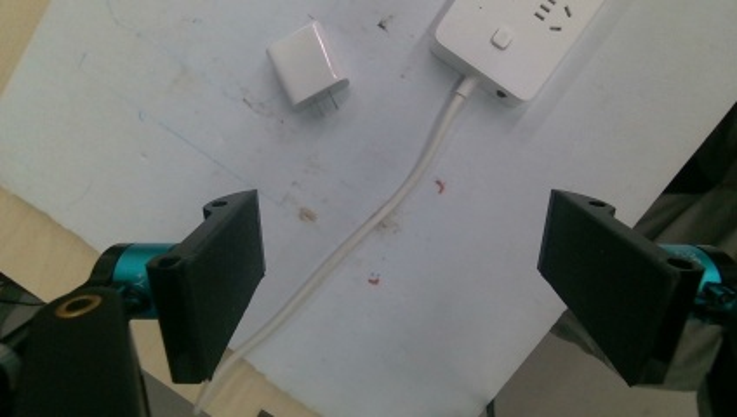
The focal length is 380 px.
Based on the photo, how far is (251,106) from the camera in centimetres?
31.2

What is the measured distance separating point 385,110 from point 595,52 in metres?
0.168

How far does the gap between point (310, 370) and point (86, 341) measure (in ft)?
1.002

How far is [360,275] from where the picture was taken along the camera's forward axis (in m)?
0.321

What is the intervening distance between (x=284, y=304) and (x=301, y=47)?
0.210 meters

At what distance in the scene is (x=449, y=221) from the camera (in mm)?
311

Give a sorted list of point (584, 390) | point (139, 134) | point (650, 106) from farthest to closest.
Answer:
point (584, 390)
point (139, 134)
point (650, 106)

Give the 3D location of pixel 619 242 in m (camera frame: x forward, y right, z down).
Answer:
(0.078, 0.052, 0.007)

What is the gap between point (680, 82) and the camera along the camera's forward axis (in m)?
0.288

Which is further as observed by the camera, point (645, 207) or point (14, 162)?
point (14, 162)

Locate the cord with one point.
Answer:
(383,216)

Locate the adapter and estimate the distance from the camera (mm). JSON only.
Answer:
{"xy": [308, 65], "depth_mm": 278}

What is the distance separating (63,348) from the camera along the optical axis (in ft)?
0.179

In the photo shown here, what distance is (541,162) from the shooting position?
301mm

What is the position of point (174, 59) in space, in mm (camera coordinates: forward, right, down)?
(312, -161, -124)

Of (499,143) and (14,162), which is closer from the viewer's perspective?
(499,143)

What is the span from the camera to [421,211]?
12.28 inches

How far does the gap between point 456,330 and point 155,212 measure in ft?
0.917

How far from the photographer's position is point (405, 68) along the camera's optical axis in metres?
0.300
